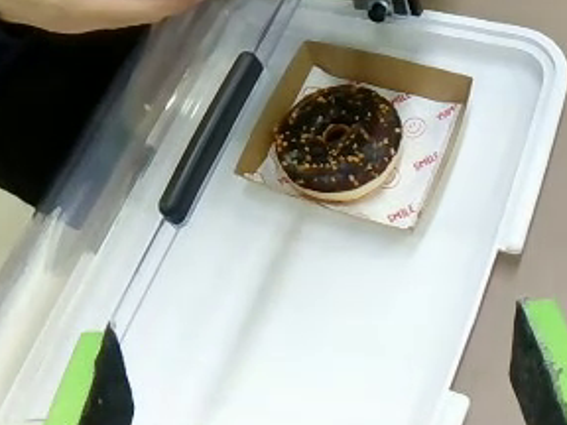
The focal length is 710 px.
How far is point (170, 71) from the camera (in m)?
0.57
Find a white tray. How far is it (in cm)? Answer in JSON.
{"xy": [294, 331], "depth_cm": 46.9}
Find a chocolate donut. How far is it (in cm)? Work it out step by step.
Pixel: (337, 142)
Endpoints: (295, 187), (383, 99)
Size in the image = √((383 - 295)² + (187 - 99)²) = 124 px
Real size ≈ 9.3 cm
Distance from the camera = focal length × real size / size in the image = 710 × 9.3 / 124 = 53.3 cm
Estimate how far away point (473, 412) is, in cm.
41.8
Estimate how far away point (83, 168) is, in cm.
54.0
